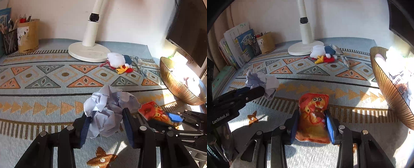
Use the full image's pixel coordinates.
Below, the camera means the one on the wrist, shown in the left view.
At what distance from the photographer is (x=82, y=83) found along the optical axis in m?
0.20

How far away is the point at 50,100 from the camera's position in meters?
0.15

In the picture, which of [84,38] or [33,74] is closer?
[33,74]

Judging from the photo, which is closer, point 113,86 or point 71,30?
point 113,86

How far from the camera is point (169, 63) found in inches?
14.03

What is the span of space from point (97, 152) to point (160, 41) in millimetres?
628

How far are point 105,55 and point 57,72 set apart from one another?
6.45 inches

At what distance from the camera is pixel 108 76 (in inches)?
9.63

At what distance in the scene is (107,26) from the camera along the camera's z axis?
361mm

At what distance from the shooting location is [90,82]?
213mm

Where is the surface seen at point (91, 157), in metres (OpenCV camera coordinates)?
(-0.017, 0.100, 0.098)

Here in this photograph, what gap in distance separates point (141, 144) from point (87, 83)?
0.17m

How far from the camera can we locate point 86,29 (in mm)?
292

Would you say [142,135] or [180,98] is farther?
[180,98]

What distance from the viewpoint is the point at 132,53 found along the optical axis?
1.409ft

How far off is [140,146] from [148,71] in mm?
333

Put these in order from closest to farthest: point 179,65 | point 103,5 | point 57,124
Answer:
point 57,124, point 103,5, point 179,65

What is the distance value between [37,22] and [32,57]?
0.13 meters

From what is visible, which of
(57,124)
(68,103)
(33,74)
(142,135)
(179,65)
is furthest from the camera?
(179,65)

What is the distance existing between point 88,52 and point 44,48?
0.18 metres

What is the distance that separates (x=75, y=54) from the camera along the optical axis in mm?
265

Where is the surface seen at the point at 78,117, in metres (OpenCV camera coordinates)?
(-0.040, 0.054, 0.143)

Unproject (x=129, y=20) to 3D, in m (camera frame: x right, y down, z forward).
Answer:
(0.119, -0.299, 0.356)
